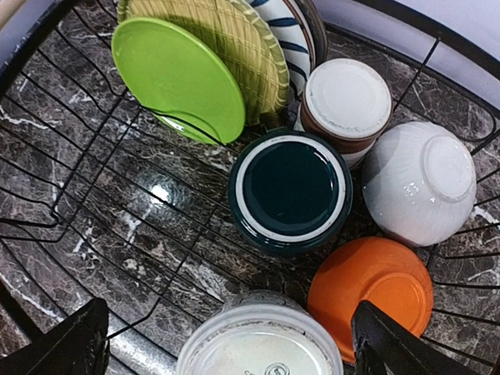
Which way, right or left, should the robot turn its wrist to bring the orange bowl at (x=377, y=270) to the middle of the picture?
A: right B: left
A
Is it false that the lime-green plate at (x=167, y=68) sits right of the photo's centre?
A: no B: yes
B
